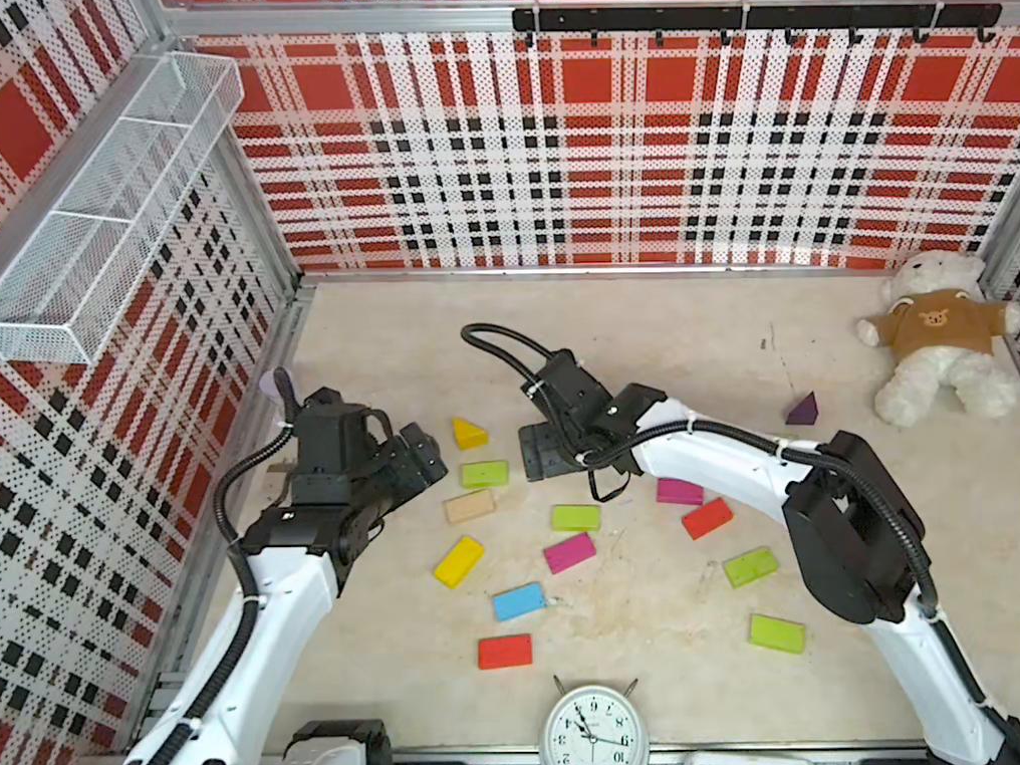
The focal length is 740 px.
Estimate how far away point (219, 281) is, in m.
1.080
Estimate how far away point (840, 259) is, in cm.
127.4
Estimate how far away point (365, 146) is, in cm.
109.0
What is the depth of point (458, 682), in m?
0.838
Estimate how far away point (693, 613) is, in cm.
88.6
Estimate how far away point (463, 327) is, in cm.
82.6
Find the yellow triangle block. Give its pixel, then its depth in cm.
(467, 436), 102.4 cm
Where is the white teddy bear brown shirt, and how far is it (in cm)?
(943, 331), 105.8 cm
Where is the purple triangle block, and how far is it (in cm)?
(805, 414), 103.4 cm
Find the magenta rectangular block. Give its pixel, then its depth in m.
(562, 556), 0.919 m
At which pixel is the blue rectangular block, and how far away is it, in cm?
(526, 598), 88.4 cm
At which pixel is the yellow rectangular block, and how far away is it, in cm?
(466, 554), 91.6 cm
